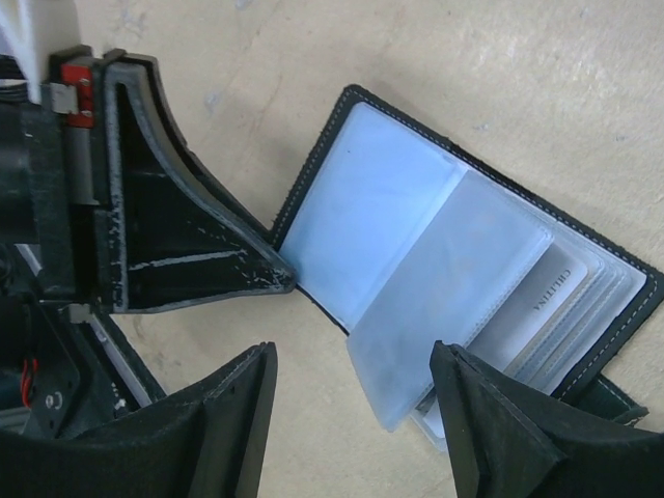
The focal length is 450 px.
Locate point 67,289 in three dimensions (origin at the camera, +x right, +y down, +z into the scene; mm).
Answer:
(-99, 15, 174)

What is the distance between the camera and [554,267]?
14.9 centimetres

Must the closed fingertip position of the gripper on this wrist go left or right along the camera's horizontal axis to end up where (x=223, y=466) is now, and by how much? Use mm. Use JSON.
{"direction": "left", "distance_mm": 32}

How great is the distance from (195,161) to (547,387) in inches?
6.95

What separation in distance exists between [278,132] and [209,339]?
0.443 feet

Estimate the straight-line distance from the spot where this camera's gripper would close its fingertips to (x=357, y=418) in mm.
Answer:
87

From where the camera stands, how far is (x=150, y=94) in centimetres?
17.5

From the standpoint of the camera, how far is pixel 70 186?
0.540ft

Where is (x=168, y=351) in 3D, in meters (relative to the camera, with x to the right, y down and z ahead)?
(-0.110, 0.069, 0.310)

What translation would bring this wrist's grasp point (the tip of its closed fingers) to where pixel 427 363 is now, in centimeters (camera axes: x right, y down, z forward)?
(2.9, 0.6, 2.2)

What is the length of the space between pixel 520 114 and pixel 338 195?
0.088 metres

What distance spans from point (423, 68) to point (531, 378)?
0.487 ft

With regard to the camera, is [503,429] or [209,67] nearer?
[503,429]

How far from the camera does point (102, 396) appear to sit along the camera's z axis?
346 mm

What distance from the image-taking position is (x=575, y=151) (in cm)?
17.2

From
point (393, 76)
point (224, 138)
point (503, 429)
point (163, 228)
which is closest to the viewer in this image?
point (503, 429)

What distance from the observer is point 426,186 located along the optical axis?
0.196 m

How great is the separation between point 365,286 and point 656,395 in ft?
0.393

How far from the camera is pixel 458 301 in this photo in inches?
6.51

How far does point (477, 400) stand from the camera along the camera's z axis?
0.109 meters

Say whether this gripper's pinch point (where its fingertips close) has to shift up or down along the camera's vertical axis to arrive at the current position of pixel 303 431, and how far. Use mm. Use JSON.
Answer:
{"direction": "down", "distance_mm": 59}

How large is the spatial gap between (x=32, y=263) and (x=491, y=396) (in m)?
0.453

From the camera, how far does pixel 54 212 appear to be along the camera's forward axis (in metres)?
0.164

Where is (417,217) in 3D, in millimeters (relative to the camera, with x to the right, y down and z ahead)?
(38, -14, 198)

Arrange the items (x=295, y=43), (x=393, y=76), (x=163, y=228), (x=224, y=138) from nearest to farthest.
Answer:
(x=163, y=228) → (x=393, y=76) → (x=295, y=43) → (x=224, y=138)

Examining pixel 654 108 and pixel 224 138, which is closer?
pixel 654 108

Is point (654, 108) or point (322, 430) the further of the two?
point (322, 430)
